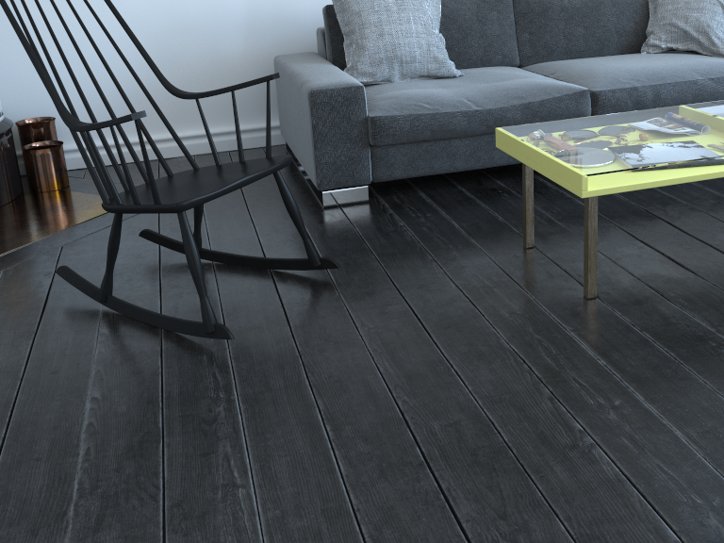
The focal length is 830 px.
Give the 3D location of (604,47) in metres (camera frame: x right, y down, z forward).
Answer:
(1.23, -1.13, 4.05)

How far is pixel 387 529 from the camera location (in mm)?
1576

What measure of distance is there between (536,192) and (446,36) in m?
1.03

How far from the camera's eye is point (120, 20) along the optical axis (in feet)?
8.62

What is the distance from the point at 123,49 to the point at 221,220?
1278mm

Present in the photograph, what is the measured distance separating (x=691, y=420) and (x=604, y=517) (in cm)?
38

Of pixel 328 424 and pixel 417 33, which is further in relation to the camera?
pixel 417 33

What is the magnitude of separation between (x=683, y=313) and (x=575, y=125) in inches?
363

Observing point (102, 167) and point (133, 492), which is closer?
point (133, 492)

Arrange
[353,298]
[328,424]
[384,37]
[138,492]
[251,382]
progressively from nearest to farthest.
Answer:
1. [138,492]
2. [328,424]
3. [251,382]
4. [353,298]
5. [384,37]

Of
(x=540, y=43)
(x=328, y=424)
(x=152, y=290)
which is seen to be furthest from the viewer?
(x=540, y=43)

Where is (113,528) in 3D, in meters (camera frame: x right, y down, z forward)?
(-0.46, 0.47, 1.65)

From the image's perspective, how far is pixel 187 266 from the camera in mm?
2829

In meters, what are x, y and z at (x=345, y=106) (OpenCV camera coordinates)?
(-0.06, -0.63, 3.14)

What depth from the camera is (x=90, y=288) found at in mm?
2578

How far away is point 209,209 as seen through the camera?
3382 millimetres

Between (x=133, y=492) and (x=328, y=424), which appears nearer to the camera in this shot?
(x=133, y=492)

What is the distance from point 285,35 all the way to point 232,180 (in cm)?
202

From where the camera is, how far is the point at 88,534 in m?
1.64

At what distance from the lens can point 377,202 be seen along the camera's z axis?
332 centimetres

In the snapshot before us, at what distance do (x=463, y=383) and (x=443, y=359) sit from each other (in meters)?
0.11

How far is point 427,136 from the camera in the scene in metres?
3.24

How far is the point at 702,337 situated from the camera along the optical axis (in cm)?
211
